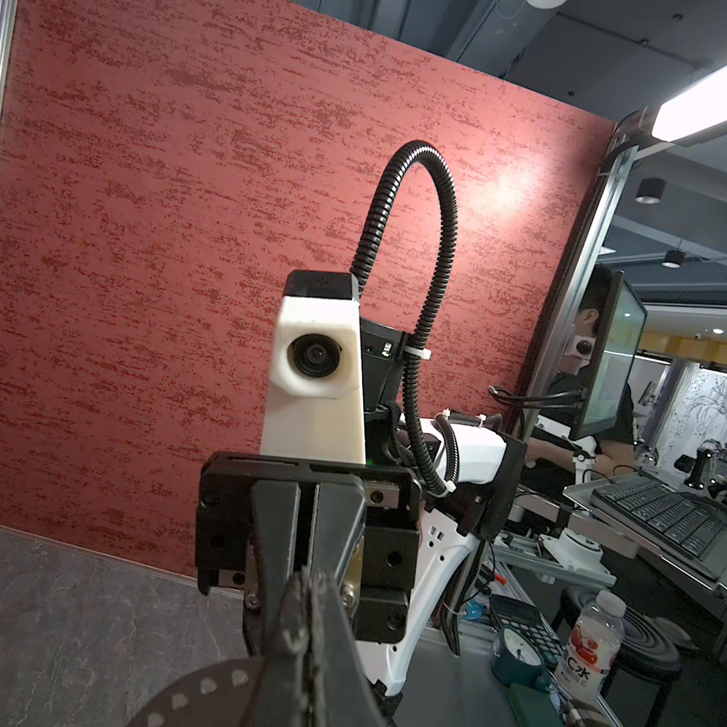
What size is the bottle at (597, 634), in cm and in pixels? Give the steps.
True size ≈ 17.9 cm
Edges: (570, 696), (615, 595)
Apparent size = √((615 − 570)² + (696 − 595)²) = 111 px
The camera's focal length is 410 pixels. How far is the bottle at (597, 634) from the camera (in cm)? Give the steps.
Distance from the camera = focal length × true size ÷ apparent size = 410 × 17.9 ÷ 111 = 66.1 cm
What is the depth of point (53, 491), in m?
0.782
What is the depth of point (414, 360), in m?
0.264
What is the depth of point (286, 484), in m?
0.173
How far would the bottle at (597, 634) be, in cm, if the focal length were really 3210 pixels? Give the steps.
Distance from the camera = focal length × true size ÷ apparent size = 3210 × 17.9 ÷ 111 = 517.6 cm
